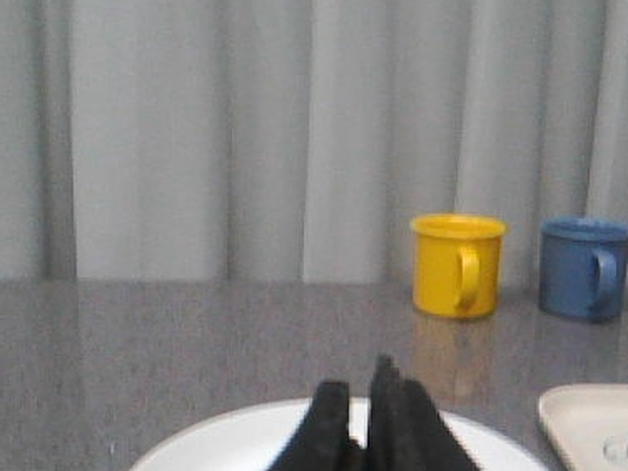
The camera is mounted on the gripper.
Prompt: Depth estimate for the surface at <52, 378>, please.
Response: Roughly 51.0cm

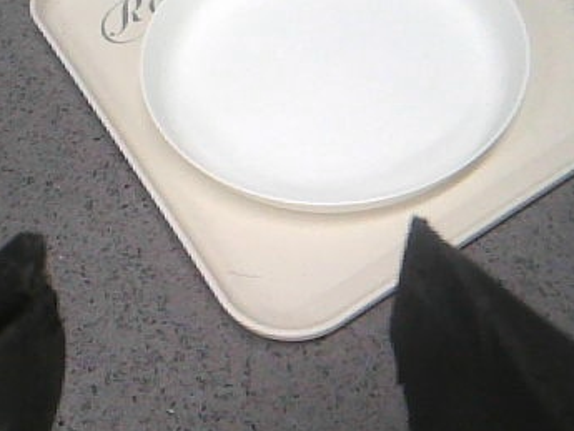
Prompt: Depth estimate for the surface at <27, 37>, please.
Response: Roughly 43.4cm

